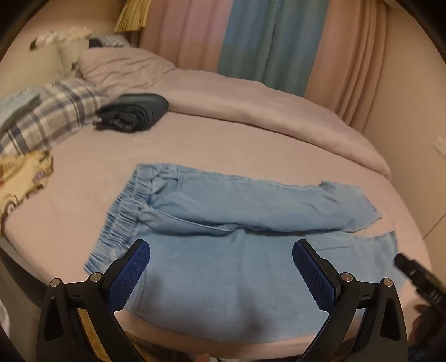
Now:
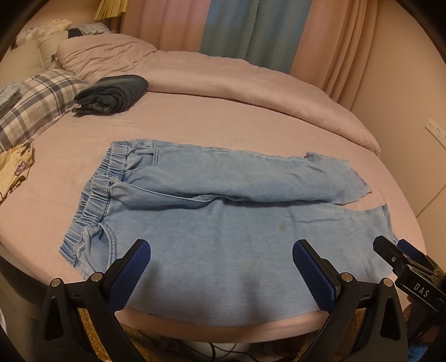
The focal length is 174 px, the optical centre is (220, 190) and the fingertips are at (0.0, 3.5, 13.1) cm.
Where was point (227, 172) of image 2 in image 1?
[249, 201]
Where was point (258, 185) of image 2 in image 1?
[278, 215]
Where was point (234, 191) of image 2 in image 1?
[256, 222]
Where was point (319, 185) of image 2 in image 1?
[332, 215]
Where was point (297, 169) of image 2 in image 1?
[313, 198]
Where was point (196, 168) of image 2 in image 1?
[219, 196]
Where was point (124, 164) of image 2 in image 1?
[150, 188]
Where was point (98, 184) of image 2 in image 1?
[127, 208]
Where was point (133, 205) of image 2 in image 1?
[161, 230]
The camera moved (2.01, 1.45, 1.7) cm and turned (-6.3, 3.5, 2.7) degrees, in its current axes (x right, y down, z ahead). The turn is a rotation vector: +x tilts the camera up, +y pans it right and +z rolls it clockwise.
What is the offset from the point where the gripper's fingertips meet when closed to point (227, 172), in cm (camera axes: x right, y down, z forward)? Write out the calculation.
Match in image 1: (249, 201)
Lens distortion: too large to triangulate
Estimated depth ≈ 26.6 cm
Right of the camera ≈ 1.0 cm
Down from the camera ≈ -2.9 cm
Offset = (right, down, depth) − fingertips = (1.0, -2.9, 26.6) − (0.0, 3.5, 13.1) = (1.0, -6.4, 13.5) cm
Is that point where the fingertips would close? no
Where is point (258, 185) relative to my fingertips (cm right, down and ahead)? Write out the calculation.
Match in image 1: (278, 215)
Lens distortion: small
Corrected for the turn = (278, 215) rotated by (6.3, -3.5, -2.7) degrees = (267, 193)
Disparity in x = 267 − 258 = 9 px, too small to triangulate
Estimated depth ≈ 24.7 cm
Right of the camera = (x − centre x) × depth / focal length = (258 − 220) × 24.7 / 174 = 5.4 cm
Down from the camera = (y − centre y) × depth / focal length = (185 − 190) × 24.7 / 174 = -0.7 cm
Offset = (right, down, depth) − fingertips = (5.4, -0.7, 24.7) − (0.0, 3.5, 13.1) = (5.4, -4.2, 11.6) cm
Is that point where the fingertips would close? no
